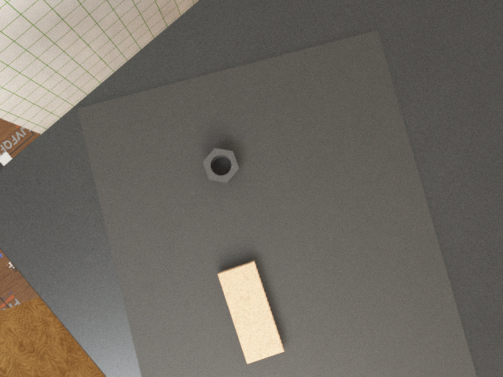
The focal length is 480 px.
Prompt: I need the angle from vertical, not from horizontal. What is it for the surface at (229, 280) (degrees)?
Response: 90 deg.

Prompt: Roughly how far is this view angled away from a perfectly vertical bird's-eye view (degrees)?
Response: 4 deg.

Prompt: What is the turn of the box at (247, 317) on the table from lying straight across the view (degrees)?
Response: 71 deg.

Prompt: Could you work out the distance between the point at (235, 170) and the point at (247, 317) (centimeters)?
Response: 15 cm.

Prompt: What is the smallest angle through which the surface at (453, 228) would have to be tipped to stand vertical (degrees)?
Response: 90 deg.

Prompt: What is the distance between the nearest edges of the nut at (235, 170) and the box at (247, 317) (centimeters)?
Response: 8 cm.

